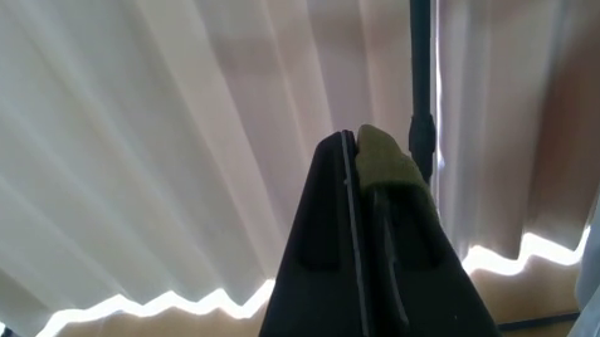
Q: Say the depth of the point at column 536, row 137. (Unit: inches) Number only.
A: 33.1
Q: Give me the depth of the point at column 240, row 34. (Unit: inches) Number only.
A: 26.5
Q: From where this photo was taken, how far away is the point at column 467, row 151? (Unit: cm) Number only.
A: 86.9
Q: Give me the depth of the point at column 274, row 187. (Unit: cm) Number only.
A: 92.1
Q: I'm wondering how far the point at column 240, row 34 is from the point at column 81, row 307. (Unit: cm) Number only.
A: 105.5
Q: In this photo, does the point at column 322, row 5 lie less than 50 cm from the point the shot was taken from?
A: nope
